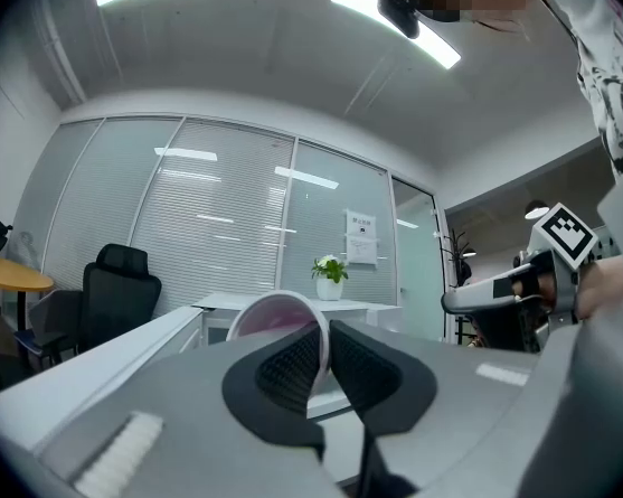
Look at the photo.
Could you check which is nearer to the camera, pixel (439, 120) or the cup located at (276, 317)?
the cup located at (276, 317)
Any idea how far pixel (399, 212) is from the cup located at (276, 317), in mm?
2044 millimeters
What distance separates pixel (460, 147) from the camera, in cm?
174.7 centimeters
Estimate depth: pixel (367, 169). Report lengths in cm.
166.4 centimeters
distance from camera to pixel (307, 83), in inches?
60.4 inches
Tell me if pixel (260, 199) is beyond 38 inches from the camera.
yes
